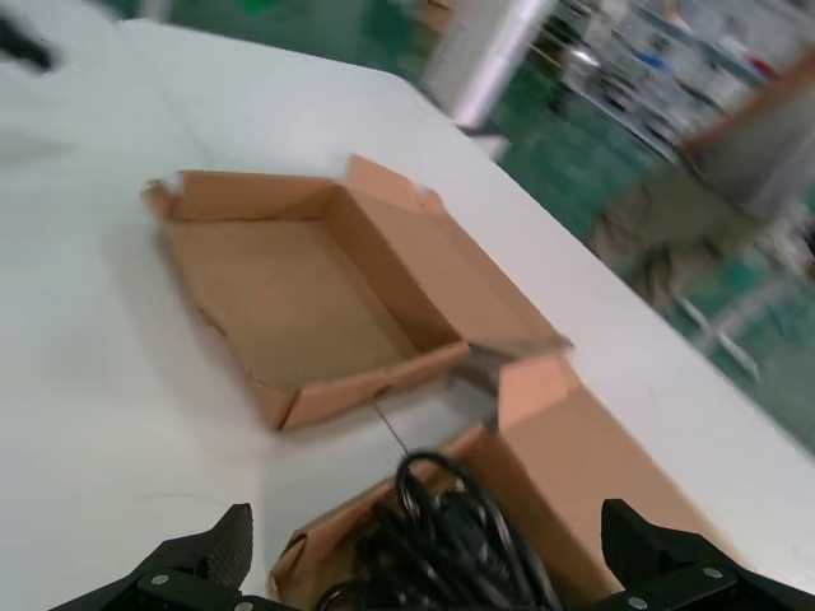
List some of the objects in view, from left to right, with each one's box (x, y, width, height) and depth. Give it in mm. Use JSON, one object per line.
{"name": "brown cardboard box", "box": [145, 157, 420, 272], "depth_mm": 482}
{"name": "brown cardboard box", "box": [269, 355, 453, 256], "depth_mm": 411}
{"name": "black cable", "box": [316, 451, 247, 160], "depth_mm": 275}
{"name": "white pillar", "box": [422, 0, 136, 129], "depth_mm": 2016}

